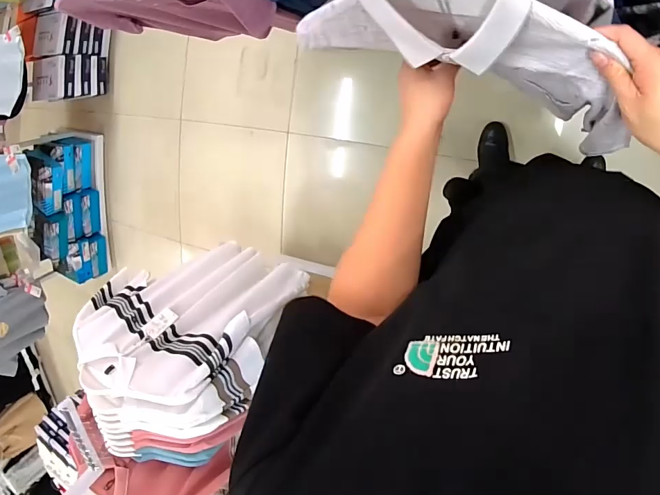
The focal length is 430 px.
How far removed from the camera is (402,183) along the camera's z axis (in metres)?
0.463

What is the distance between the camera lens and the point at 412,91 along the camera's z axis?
18.42 inches

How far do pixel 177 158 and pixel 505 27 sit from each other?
6.235ft

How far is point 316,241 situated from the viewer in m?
1.826

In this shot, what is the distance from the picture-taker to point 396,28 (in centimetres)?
39.0

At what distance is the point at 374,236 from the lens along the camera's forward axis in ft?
1.543

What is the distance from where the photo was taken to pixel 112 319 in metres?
1.018

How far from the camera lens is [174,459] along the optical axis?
0.883 meters

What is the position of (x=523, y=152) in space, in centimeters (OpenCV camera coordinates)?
(71.6, -35.6, 144.9)

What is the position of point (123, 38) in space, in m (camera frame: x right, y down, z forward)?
(-1.214, -1.058, 1.943)

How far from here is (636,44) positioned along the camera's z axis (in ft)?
0.864

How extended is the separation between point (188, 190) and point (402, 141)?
1737 millimetres

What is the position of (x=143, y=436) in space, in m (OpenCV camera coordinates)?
(-0.468, 0.436, 0.871)

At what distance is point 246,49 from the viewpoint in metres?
1.655
